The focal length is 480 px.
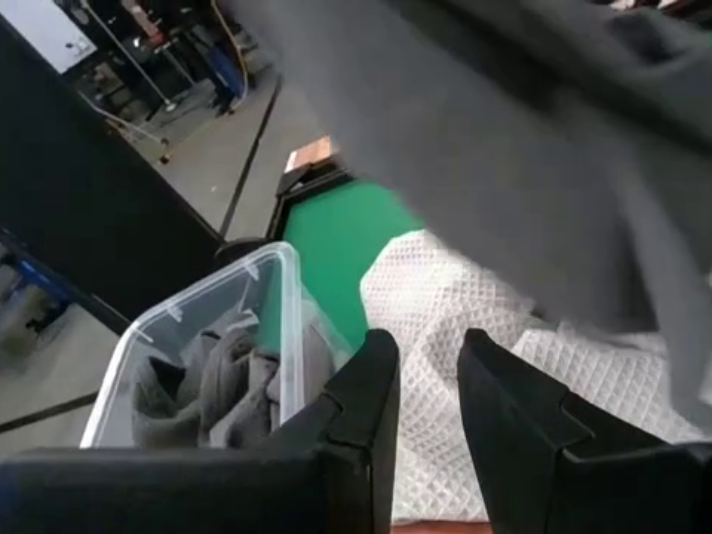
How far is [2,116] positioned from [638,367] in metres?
1.84

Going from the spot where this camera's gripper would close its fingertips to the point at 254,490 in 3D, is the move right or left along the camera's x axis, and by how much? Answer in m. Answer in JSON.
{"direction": "left", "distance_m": 0.023}

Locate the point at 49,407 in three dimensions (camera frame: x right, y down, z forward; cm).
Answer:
(-156.3, 71.8, 251.1)

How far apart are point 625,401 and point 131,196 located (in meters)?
1.84

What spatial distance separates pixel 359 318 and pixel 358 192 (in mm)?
243

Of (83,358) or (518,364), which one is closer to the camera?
(518,364)

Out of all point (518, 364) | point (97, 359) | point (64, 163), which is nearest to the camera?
point (518, 364)

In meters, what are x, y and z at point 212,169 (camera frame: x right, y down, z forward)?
(-1.075, -0.733, 3.688)

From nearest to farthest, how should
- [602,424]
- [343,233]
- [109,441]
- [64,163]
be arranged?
1. [602,424]
2. [109,441]
3. [343,233]
4. [64,163]

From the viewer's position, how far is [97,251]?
1833 millimetres

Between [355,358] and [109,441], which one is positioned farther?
[109,441]

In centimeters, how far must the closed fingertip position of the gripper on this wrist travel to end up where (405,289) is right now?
33.4

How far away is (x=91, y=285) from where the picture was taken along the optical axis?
6.179 feet

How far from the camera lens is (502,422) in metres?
0.07

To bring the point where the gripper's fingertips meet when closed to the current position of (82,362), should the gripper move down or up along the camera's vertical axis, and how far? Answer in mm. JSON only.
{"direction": "down", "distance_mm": 498}

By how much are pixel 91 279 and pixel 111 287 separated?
0.08m

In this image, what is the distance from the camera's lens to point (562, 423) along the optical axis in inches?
2.47

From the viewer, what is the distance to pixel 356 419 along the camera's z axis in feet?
0.21

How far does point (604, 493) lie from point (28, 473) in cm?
5.1

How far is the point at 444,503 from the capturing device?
271 mm

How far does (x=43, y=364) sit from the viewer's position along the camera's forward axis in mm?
2889

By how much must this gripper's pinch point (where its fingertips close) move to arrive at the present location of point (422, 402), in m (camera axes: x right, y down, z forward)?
(0.029, 0.072, 0.215)

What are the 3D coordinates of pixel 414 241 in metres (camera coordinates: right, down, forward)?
(0.056, -0.024, 0.450)

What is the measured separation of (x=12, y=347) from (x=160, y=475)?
376.5 cm

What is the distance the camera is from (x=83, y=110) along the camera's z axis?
5.250ft

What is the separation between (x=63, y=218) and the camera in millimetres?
1728
